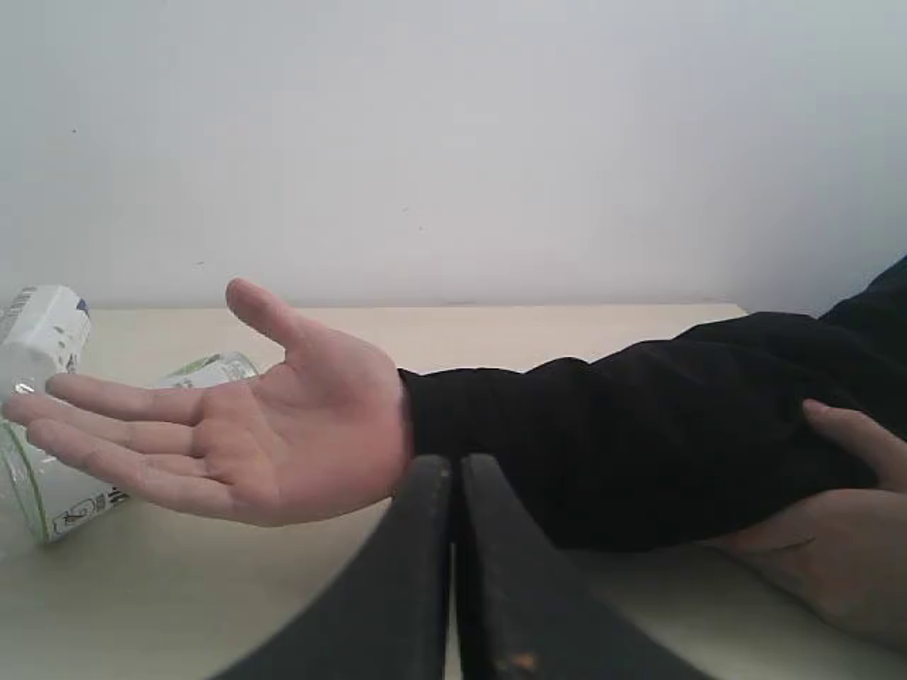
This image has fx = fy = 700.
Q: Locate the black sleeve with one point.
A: (666, 434)
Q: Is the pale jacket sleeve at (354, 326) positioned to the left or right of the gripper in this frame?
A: Not found
